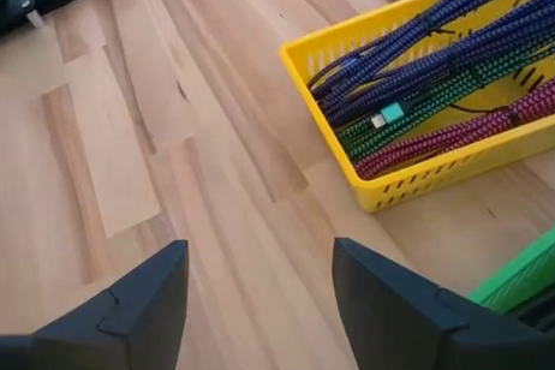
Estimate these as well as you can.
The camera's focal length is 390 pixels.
### What offset, measured in the gripper's frame, separates the fingertips from the yellow basket located at [494, 94]?
a: 161mm to the left, 25mm up, 158mm forward
b: 161mm to the right, 25mm up, 158mm forward
c: 161mm to the right, 25mm down, 158mm forward
d: 161mm to the left, 25mm down, 158mm forward
b

